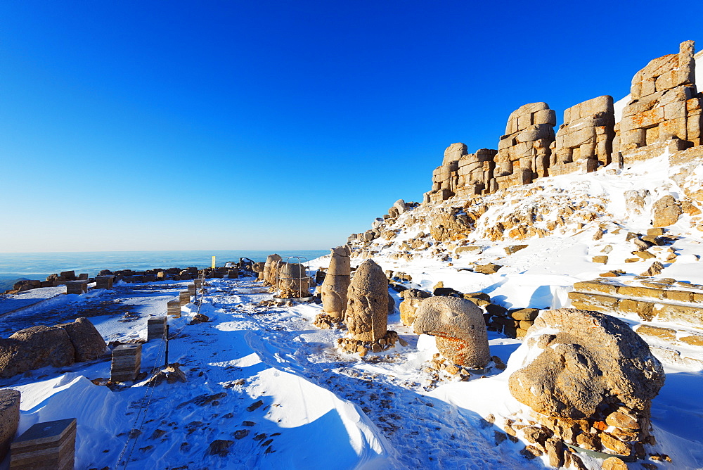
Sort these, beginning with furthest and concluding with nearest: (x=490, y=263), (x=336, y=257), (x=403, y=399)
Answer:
(x=490, y=263)
(x=336, y=257)
(x=403, y=399)

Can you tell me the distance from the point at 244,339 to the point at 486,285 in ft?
26.2

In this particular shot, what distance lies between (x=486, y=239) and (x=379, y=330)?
11.5 metres

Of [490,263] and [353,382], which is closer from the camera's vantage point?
[353,382]

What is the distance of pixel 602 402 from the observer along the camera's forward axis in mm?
2988

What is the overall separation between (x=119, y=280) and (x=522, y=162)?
32.9 metres

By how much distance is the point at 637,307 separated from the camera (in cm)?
553

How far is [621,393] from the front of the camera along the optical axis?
9.48ft

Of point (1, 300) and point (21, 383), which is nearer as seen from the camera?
point (21, 383)

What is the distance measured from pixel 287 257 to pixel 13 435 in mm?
10266

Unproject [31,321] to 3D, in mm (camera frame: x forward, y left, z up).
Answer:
(9836, 11543, -3130)

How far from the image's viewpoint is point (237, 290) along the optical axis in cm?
1694

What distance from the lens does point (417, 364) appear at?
19.1 feet

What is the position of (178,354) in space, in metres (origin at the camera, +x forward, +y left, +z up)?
(6.21, 3.93, -2.71)

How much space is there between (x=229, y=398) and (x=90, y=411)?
5.60 feet

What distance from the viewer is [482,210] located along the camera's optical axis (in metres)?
18.8

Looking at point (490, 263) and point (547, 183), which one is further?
point (547, 183)

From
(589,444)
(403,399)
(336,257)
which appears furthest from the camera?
(336,257)

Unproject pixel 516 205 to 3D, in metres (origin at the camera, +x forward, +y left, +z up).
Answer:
(16.92, -10.22, 1.85)

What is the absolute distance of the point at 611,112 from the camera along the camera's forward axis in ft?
57.4

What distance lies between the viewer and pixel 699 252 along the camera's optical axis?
25.0 ft

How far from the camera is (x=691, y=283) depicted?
603 cm

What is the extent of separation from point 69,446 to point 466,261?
1389 cm
